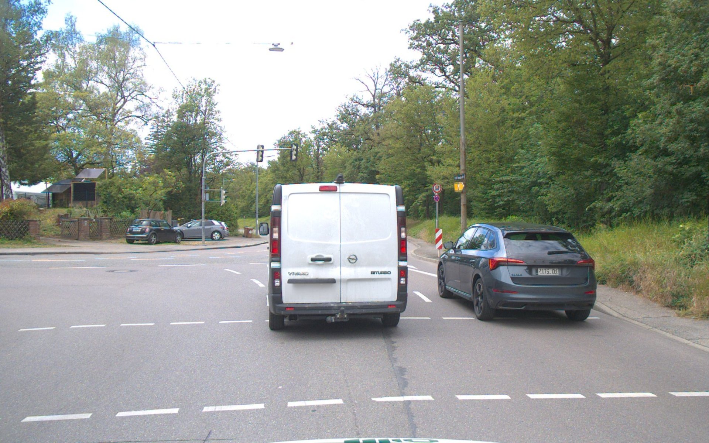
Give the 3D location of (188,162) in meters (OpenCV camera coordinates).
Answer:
(-16.11, -5.00, 55.95)

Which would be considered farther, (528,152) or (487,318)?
(528,152)

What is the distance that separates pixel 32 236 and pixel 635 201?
91.3 ft

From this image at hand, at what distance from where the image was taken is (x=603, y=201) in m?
20.8

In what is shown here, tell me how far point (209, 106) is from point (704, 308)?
51272 mm

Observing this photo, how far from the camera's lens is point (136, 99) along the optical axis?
174 ft

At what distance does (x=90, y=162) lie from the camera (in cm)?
4793

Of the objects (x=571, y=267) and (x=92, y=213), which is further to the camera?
(x=92, y=213)

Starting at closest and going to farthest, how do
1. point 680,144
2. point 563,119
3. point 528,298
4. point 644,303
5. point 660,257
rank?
point 528,298 < point 644,303 < point 660,257 < point 680,144 < point 563,119

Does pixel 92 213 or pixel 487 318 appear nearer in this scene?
pixel 487 318

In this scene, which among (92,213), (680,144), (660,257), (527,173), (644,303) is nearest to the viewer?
(644,303)

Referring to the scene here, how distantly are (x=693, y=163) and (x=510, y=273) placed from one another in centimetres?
1163

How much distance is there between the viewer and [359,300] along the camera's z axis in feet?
24.4

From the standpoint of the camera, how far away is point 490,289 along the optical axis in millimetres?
8785

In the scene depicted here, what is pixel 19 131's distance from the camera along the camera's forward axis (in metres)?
40.0

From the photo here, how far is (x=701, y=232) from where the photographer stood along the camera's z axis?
11.2 m

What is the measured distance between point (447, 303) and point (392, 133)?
48939 millimetres

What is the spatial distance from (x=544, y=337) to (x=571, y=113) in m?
16.0

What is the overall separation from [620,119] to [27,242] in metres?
27.8

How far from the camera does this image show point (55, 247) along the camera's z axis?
2756 centimetres

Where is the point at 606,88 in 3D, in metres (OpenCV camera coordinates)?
(9.02, -4.52, 21.84)

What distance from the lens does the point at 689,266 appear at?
10571mm

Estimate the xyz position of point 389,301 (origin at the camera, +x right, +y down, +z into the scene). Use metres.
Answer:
(0.36, 0.99, 7.47)
